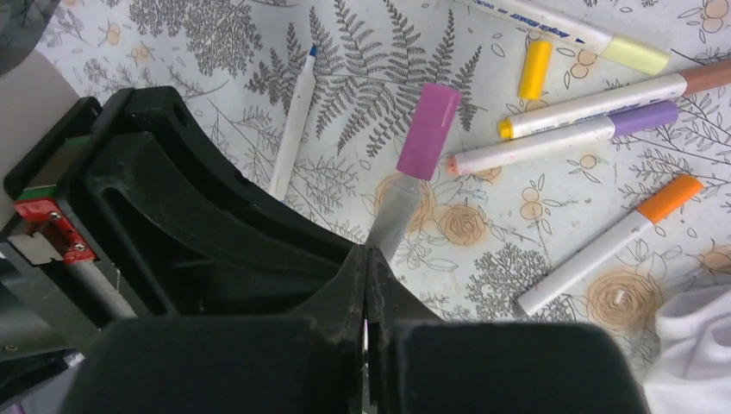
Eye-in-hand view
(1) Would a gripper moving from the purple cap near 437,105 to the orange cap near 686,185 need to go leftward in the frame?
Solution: no
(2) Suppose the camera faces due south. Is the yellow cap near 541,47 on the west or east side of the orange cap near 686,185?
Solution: east
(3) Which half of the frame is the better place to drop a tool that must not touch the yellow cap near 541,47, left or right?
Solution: left
